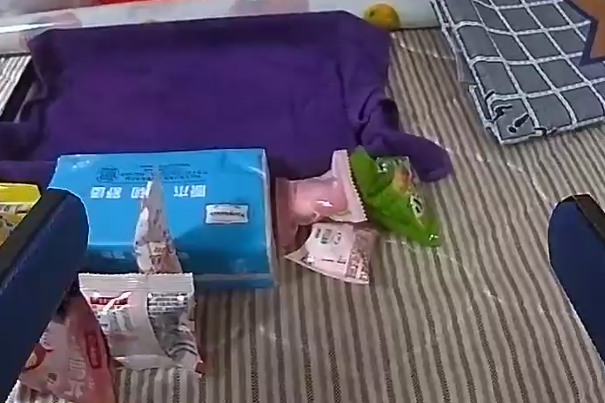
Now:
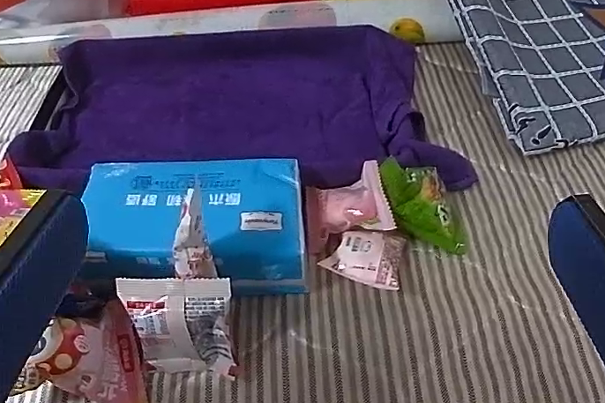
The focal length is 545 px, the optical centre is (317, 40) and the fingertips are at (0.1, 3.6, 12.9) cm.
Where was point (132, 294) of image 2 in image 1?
[95, 289]
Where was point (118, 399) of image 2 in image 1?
[85, 397]
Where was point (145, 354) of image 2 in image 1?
[112, 350]
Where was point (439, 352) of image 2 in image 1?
[412, 348]
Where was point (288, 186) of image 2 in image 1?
[256, 177]
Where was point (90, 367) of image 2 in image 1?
[56, 364]
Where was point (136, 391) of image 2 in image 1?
[103, 388]
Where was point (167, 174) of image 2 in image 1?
[132, 165]
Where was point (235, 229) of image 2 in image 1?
[200, 222]
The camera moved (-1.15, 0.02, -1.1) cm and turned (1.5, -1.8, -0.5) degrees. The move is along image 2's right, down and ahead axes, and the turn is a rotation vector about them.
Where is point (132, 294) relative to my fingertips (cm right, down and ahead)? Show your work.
Same point in image 1: (95, 289)
Lens distortion: too large to triangulate
Depth by eye ≈ 27.6 cm
Right of the camera ≈ -10.6 cm
Down from the camera ≈ 14.6 cm
From the fingertips = (right, down, depth) - fingertips = (-10.6, 14.6, 27.6) - (0.1, 3.6, 12.9) = (-10.7, 11.0, 14.7) cm
Would the fingertips close on that exact spot? no
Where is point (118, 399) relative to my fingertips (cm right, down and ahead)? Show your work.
Same point in image 1: (85, 397)
Lens distortion: too large to triangulate
Depth by eye ≈ 25.9 cm
Right of the camera ≈ -12.0 cm
Down from the camera ≈ 21.6 cm
From the fingertips = (right, down, depth) - fingertips = (-12.0, 21.6, 25.9) - (0.1, 3.6, 12.9) = (-12.1, 18.0, 13.0) cm
Would the fingertips close on that exact spot? no
